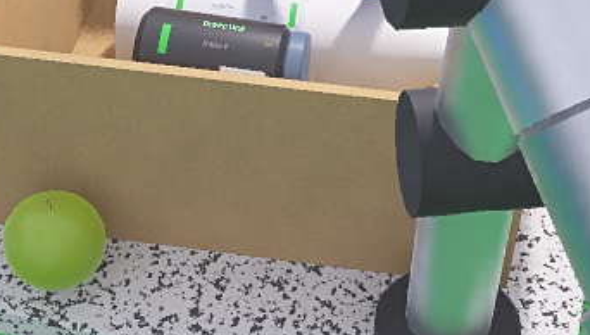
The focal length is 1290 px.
Query: closer to camera: pixel (399, 140) or pixel (269, 239)?
Result: pixel (399, 140)
Query: How far away does pixel (0, 182) sit from the point where this was shot? Use metres.
Result: 0.964
Query: Say how far pixel (209, 199) is from pixel (314, 118). Use metres.
Result: 0.117
Query: camera to pixel (287, 109) distance pls
Use metres.
Result: 0.871
Query: So how far is pixel (287, 109) from pixel (0, 182)? Use metres.
Result: 0.238
Query: Based on this photo, what's the distance between pixel (399, 140) and pixel (269, 239)? Use metres.
Result: 0.193
Query: Report the depth value at pixel (302, 47). Use metres.
Result: 0.977
Query: 0.5m — is pixel (209, 199) closer than that to the camera?
Result: no
